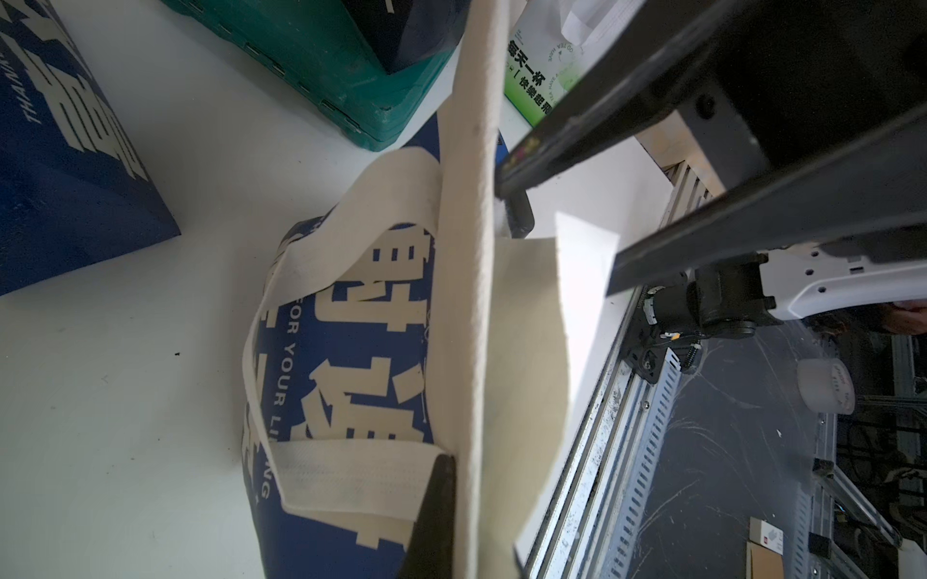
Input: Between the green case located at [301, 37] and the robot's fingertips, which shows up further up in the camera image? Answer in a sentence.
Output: In the camera image, the green case located at [301, 37] appears further up.
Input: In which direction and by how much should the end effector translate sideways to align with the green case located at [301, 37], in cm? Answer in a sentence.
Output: It's 13.9 centimeters left.
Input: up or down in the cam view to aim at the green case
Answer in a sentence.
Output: Camera frame says up.
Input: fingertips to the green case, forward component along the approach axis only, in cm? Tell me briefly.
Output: 27.8 centimeters in the pointing direction.
